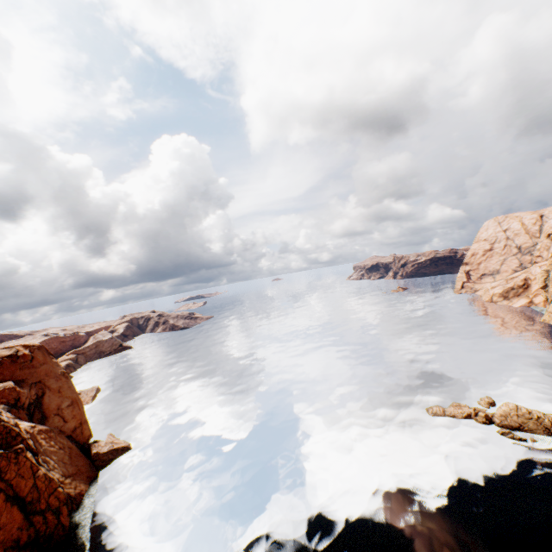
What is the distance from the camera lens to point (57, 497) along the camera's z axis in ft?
98.6

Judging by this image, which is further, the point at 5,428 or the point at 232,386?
the point at 232,386

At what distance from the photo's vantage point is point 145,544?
27500 millimetres

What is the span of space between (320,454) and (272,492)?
773 centimetres

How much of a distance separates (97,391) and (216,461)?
49.8 m

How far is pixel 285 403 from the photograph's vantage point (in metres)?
49.9

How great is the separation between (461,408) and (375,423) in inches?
470

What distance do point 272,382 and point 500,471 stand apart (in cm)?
3917

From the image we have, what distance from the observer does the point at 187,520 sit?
96.4ft

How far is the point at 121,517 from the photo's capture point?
103 feet

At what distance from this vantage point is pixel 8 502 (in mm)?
25234

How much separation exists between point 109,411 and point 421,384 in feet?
208

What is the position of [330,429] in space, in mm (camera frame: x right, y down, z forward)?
(7981, 22309, 40219)

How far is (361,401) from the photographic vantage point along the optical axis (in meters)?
46.0

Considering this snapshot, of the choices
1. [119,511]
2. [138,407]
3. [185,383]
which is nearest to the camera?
[119,511]

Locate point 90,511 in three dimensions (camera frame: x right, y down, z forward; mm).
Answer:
(-22037, 28098, 32875)

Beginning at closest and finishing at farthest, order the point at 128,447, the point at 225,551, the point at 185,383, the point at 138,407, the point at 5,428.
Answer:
the point at 225,551
the point at 5,428
the point at 128,447
the point at 138,407
the point at 185,383

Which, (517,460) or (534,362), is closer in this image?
(517,460)

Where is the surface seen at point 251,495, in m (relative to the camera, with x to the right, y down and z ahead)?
(-2.77, 24.77, 31.14)

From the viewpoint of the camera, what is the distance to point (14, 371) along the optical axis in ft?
136

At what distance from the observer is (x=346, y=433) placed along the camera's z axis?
127ft

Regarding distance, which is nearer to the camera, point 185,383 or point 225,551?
point 225,551

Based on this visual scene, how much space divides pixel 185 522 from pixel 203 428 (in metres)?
17.5
